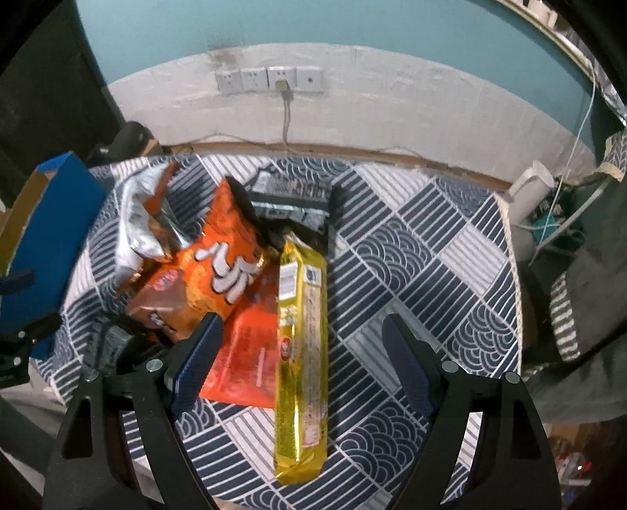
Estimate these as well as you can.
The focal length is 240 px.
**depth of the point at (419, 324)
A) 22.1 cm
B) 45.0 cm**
A

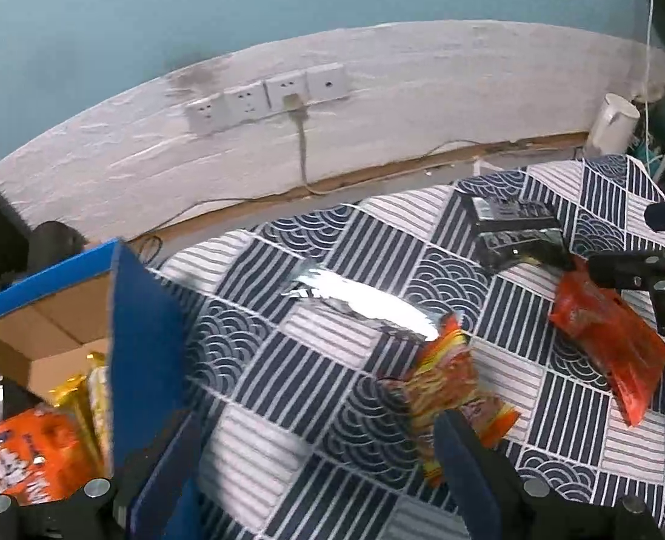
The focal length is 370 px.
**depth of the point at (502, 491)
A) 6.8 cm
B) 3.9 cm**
A

